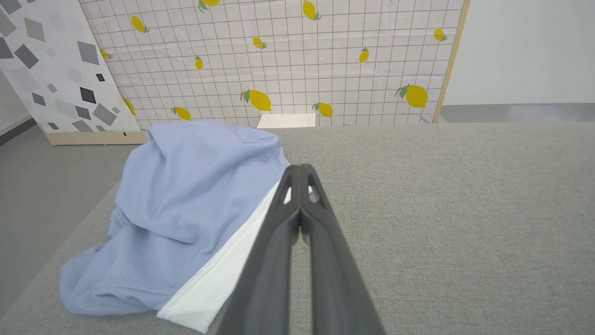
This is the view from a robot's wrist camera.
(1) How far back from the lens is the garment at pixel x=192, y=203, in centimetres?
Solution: 25.2 centimetres
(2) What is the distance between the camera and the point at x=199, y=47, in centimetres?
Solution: 81.6 centimetres
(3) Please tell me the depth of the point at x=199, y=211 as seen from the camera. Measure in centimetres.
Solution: 24.1 centimetres
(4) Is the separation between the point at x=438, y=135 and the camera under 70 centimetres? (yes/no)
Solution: yes
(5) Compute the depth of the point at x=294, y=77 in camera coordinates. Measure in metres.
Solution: 0.866 metres
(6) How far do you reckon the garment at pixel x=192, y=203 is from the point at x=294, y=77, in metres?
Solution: 0.724 metres
